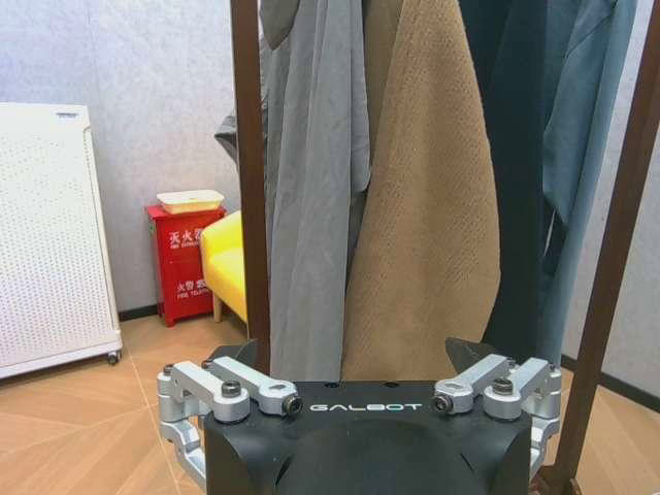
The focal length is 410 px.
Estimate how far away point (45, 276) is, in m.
1.358
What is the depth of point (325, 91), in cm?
35.5
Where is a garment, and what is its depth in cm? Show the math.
Location: (425, 272)
Edges: (370, 187), (494, 195)
Apparent span = √((494 − 370)² + (195 − 187)²) = 124 px
Actual span ≈ 11.8 cm
Distance = focal length × actual span ÷ apparent span = 410 × 11.8 ÷ 124 = 39.0 cm
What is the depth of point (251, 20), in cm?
51.9
